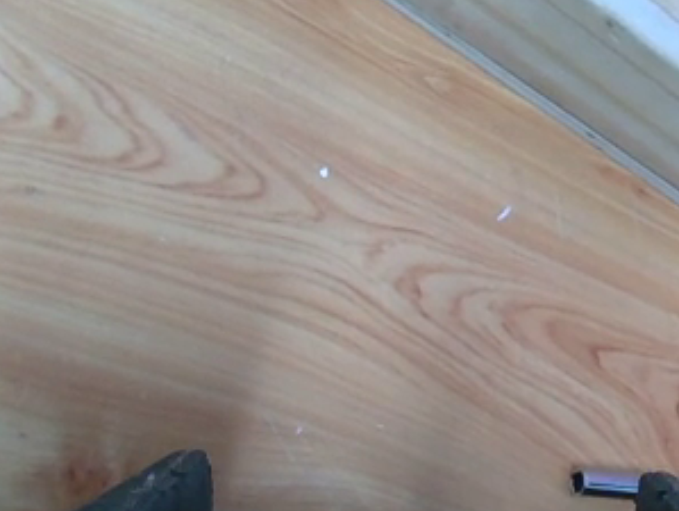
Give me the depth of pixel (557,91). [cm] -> 30.5 cm
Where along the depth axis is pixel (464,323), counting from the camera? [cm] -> 27.9 cm
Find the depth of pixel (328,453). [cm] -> 24.9 cm
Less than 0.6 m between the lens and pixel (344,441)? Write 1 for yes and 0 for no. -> 1
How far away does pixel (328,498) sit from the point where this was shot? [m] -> 0.245 m
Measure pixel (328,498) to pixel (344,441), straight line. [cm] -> 1.7 cm
